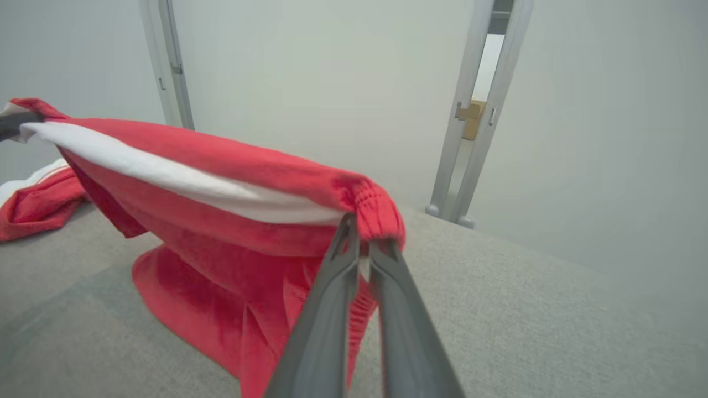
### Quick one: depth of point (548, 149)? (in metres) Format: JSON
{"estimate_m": 0.546}

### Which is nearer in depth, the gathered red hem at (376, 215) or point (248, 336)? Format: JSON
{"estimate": "gathered red hem at (376, 215)"}

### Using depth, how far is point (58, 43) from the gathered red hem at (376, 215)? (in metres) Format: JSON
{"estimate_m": 1.018}

